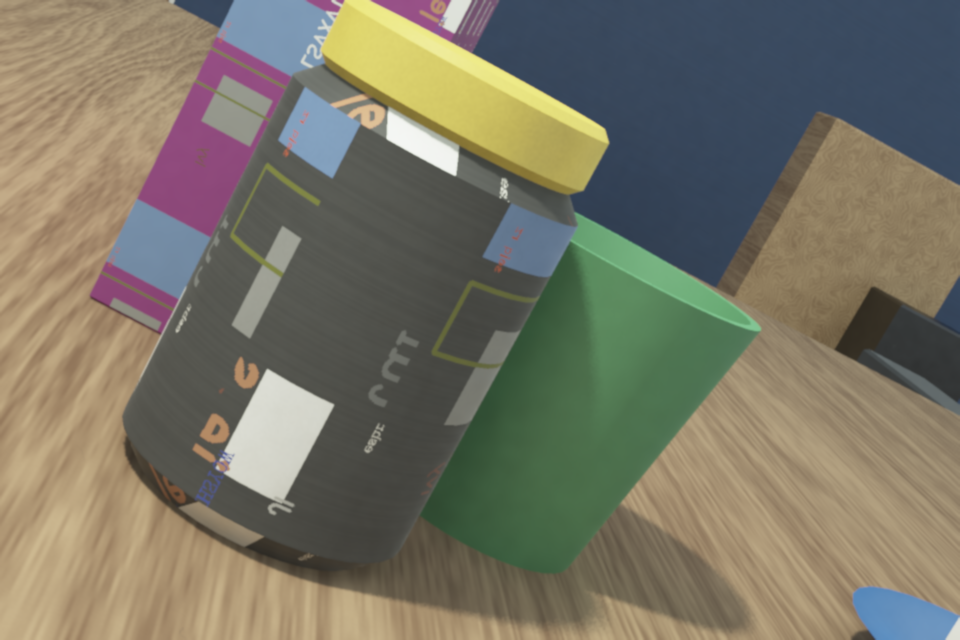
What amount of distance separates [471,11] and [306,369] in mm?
169

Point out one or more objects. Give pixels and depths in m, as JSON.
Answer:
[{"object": "cup", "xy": [585, 401], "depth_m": 0.362}]

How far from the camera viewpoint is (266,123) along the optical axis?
15.70 inches

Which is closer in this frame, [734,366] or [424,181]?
[424,181]

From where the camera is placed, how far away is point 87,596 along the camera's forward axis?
0.254m

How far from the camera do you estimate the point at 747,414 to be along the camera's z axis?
805 mm

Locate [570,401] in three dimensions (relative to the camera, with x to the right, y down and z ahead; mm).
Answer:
(22, 19, 362)

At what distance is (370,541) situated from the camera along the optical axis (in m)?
0.311

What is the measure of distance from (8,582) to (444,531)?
0.148 m

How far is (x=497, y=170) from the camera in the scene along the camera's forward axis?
0.957 feet

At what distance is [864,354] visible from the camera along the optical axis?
1813mm

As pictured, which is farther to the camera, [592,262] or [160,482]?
[592,262]

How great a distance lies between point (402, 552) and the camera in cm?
34.9

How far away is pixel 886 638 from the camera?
17.62 inches

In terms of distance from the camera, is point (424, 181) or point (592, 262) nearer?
point (424, 181)

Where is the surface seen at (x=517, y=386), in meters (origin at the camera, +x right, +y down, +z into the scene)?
(0.009, 0.016, 0.363)

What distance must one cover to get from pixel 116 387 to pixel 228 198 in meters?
0.070
